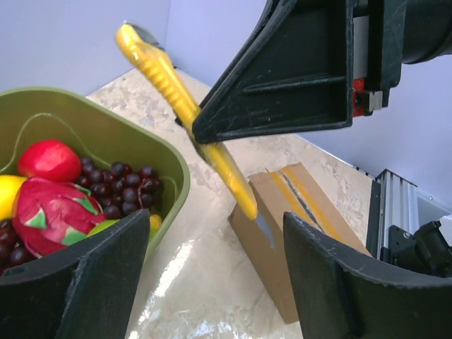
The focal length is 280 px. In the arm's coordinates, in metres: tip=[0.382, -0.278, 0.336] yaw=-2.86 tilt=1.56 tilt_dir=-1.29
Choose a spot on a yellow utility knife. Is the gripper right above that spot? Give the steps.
Yellow utility knife: pixel (138, 45)
Where the gripper would land: (165, 335)
Error right in the picture ≈ -0.051 m
Error up in the picture ≈ 0.052 m
Picture right, in the arm's axes = (cos(yaw), sin(yaw)) = (cos(-2.86), sin(-2.86)) = (-0.961, -0.278)
Picture up, in the arm's axes = (-sin(yaw), cos(yaw)) = (0.278, -0.961)
Move = error right * picture right + error up * picture up = -0.051 * (-0.961, -0.278) + 0.052 * (0.278, -0.961) = (0.063, -0.036) m
Goal = tip + move = (0.382, -0.278) + (0.063, -0.036) = (0.445, -0.314) m
Length of the move = sqrt(0.063^2 + (-0.036)^2) = 0.073 m
Lined up (within 0.02 m)? 0.073 >= 0.02, so no
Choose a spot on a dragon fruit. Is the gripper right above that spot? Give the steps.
Dragon fruit: pixel (55, 213)
Where the gripper would land: (165, 335)
Error right in the picture ≈ -0.155 m
Error up in the picture ≈ 0.100 m
Picture right, in the arm's axes = (cos(yaw), sin(yaw)) = (cos(-2.86), sin(-2.86)) = (-0.961, -0.278)
Picture up, in the arm's axes = (-sin(yaw), cos(yaw)) = (0.278, -0.961)
Move = error right * picture right + error up * picture up = -0.155 * (-0.961, -0.278) + 0.100 * (0.278, -0.961) = (0.177, -0.053) m
Goal = tip + move = (0.382, -0.278) + (0.177, -0.053) = (0.559, -0.331) m
Length of the move = sqrt(0.177^2 + (-0.053)^2) = 0.185 m
Lined up (within 0.02 m)? 0.185 >= 0.02, so no
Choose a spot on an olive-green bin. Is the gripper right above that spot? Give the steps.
Olive-green bin: pixel (35, 113)
Where the gripper would land: (165, 335)
Error right in the picture ≈ -0.230 m
Error up in the picture ≈ 0.240 m
Picture right, in the arm's axes = (cos(yaw), sin(yaw)) = (cos(-2.86), sin(-2.86)) = (-0.961, -0.278)
Picture up, in the arm's axes = (-sin(yaw), cos(yaw)) = (0.278, -0.961)
Move = error right * picture right + error up * picture up = -0.230 * (-0.961, -0.278) + 0.240 * (0.278, -0.961) = (0.288, -0.167) m
Goal = tip + move = (0.382, -0.278) + (0.288, -0.167) = (0.670, -0.445) m
Length of the move = sqrt(0.288^2 + (-0.167)^2) = 0.333 m
Lined up (within 0.02 m)? 0.333 >= 0.02, so no
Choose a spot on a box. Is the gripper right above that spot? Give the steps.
Box: pixel (289, 188)
Where the gripper would land: (165, 335)
Error right in the picture ≈ 0.152 m
Error up in the picture ≈ 0.181 m
Picture right, in the arm's axes = (cos(yaw), sin(yaw)) = (cos(-2.86), sin(-2.86)) = (-0.961, -0.278)
Picture up, in the arm's axes = (-sin(yaw), cos(yaw)) = (0.278, -0.961)
Move = error right * picture right + error up * picture up = 0.152 * (-0.961, -0.278) + 0.181 * (0.278, -0.961) = (-0.096, -0.216) m
Goal = tip + move = (0.382, -0.278) + (-0.096, -0.216) = (0.286, -0.494) m
Length of the move = sqrt((-0.096)^2 + (-0.216)^2) = 0.236 m
Lined up (within 0.02 m)? 0.236 >= 0.02, so no
